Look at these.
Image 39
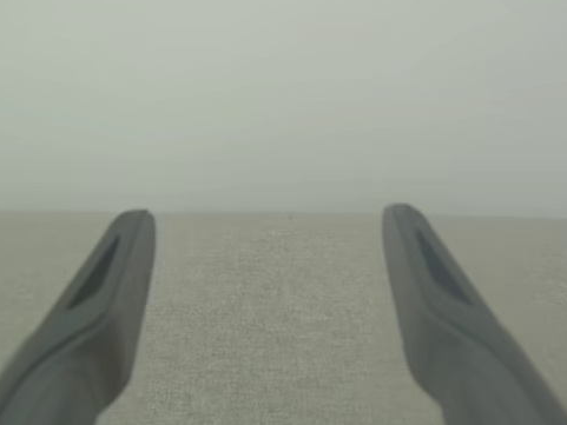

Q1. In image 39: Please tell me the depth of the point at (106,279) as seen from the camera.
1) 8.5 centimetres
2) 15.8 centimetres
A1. 1)

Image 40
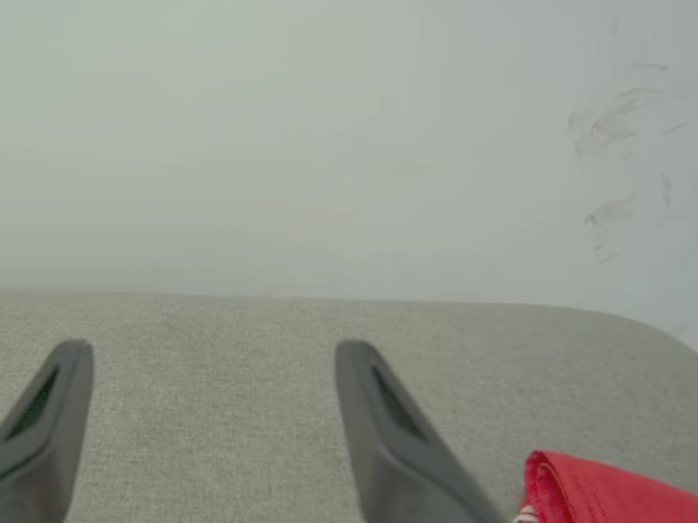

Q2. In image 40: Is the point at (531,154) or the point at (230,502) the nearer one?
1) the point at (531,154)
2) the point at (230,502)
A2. 2)

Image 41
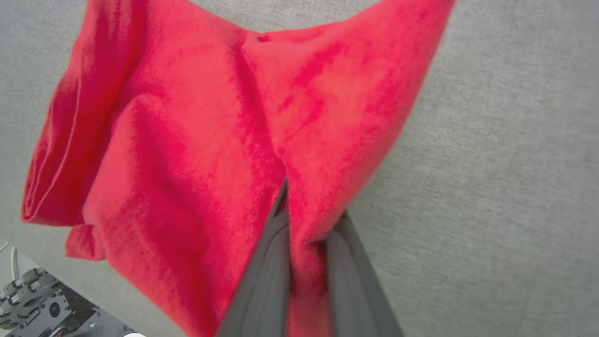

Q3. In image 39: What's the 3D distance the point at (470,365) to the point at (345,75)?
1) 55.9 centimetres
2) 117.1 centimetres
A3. 1)

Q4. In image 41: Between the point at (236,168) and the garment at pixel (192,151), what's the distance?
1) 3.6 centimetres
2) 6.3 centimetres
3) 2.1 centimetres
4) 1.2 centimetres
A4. 1)

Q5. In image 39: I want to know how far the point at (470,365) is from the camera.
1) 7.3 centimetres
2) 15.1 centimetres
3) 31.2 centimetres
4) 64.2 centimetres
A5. 1)

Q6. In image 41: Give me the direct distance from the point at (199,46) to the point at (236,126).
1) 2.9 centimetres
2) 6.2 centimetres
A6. 2)

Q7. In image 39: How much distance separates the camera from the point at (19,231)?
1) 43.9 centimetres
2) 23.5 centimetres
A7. 1)

